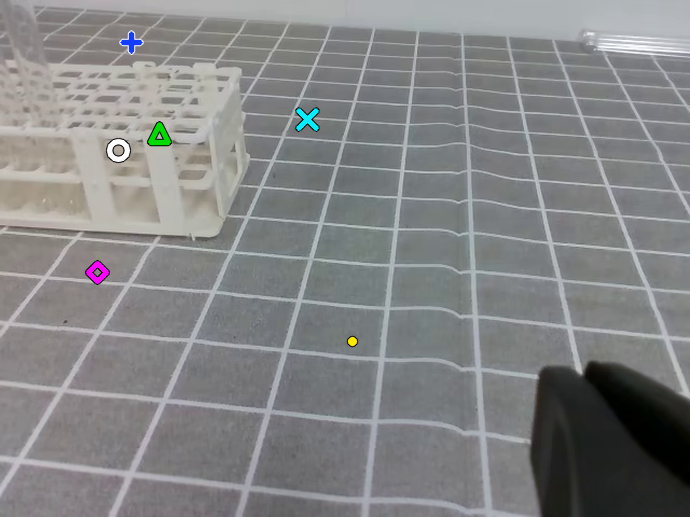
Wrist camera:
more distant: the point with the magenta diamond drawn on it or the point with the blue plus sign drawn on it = The point with the blue plus sign drawn on it.
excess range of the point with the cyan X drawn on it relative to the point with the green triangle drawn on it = 18.1 cm.
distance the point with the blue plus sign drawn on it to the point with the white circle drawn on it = 36.8 cm.
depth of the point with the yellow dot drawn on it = 33.0 cm.
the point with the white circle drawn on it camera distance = 37.1 cm.
